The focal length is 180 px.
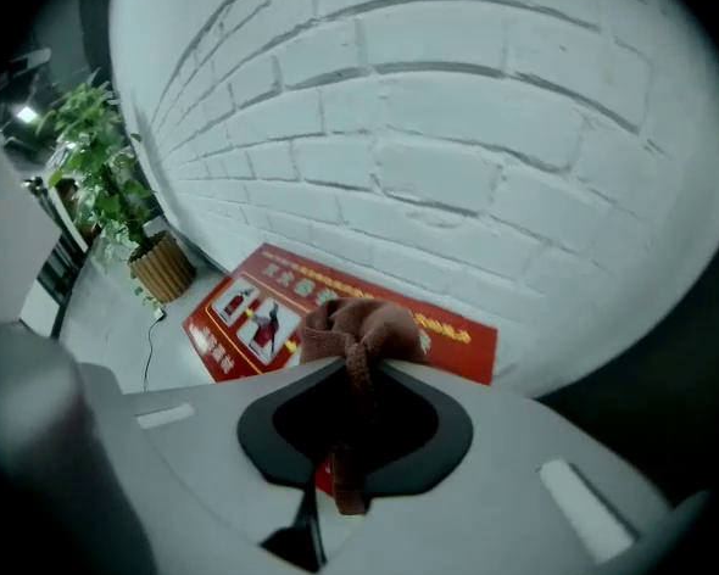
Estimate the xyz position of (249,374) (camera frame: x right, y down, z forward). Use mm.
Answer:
(-105, 85, 155)

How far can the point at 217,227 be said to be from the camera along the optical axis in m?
0.558

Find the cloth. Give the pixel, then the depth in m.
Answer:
(358,329), 0.115 m

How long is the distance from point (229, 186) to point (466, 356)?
20.49 inches

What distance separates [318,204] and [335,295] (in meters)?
0.135

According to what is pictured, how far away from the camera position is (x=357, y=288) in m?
0.201

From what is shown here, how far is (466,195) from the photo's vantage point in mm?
137

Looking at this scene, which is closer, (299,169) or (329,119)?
(329,119)

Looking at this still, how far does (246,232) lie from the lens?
1.436ft

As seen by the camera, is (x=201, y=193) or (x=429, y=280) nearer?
(x=429, y=280)

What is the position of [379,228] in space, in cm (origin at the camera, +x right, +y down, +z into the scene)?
(2.4, -7.2, 21.6)

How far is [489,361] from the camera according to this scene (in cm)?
13.3

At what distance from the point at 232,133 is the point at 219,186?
0.194 meters

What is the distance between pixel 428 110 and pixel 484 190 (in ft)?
0.267

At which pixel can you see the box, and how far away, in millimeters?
[244, 317], 197 millimeters

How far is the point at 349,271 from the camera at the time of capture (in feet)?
1.021

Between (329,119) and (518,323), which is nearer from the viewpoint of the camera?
(329,119)

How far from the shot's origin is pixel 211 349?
17.5 centimetres

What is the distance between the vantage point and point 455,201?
14.7 cm
